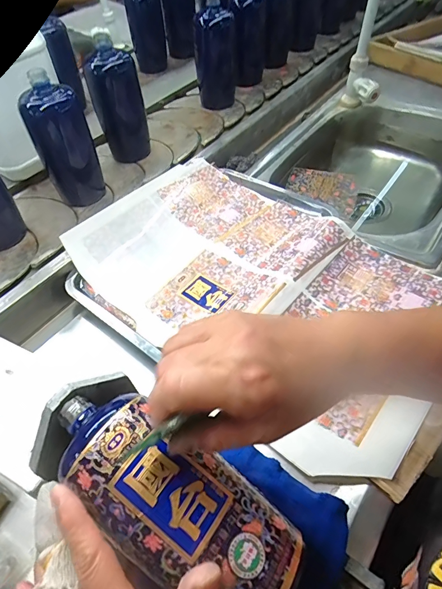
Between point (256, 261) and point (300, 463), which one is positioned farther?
point (256, 261)

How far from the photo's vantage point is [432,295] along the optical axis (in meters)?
0.458

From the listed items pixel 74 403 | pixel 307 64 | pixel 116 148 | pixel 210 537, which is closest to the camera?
pixel 210 537

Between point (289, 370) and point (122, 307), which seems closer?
point (289, 370)

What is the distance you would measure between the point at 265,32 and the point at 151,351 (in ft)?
2.727

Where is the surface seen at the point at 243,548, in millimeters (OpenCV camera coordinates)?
(13, 150, 217)

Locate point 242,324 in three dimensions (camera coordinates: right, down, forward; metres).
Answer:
(0.012, 0.017, 0.210)

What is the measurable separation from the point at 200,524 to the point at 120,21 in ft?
4.373

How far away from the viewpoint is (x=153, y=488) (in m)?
0.225

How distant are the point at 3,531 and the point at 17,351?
17.5 centimetres

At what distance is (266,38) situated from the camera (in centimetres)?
87.7

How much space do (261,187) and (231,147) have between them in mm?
135

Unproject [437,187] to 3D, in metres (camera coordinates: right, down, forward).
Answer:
(0.429, -0.212, 0.726)

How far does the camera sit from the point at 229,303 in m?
0.464

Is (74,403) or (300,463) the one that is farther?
(300,463)

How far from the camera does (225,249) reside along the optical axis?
53.8 centimetres

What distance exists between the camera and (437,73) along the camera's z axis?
0.892 metres

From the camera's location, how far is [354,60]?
31.00 inches

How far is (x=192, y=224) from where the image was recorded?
1.903ft

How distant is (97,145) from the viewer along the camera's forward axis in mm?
743

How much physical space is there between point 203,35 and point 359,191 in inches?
17.10

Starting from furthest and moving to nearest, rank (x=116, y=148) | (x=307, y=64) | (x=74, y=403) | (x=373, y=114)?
(x=307, y=64) → (x=373, y=114) → (x=116, y=148) → (x=74, y=403)

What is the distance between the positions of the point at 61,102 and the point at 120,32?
0.820 metres
